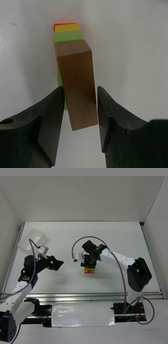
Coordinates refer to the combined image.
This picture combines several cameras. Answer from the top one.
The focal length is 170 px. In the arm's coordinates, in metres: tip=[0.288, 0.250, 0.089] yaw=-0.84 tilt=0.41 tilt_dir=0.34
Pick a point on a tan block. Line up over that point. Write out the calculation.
Tan block: pixel (76, 83)
Spot straight below the gripper: (80, 90)
Offset right in the image ≈ -0.004 m
Offset up in the image ≈ 0.016 m
Image right, in the arm's axes = (cos(yaw), sin(yaw)) = (cos(-0.84), sin(-0.84)) = (0.667, -0.745)
Image up, in the arm's axes = (-sin(yaw), cos(yaw)) = (0.745, 0.667)
Move = offset right · image right + offset up · image up = -0.004 · (0.667, -0.745) + 0.016 · (0.745, 0.667) = (0.009, 0.014) m
Target = tip + move = (0.288, 0.250) + (0.009, 0.014) = (0.297, 0.264) m
Distance to move = √(0.009² + 0.014²) = 0.017 m
Lined up before the move (within 0.02 m)? 0.017 < 0.02, so yes
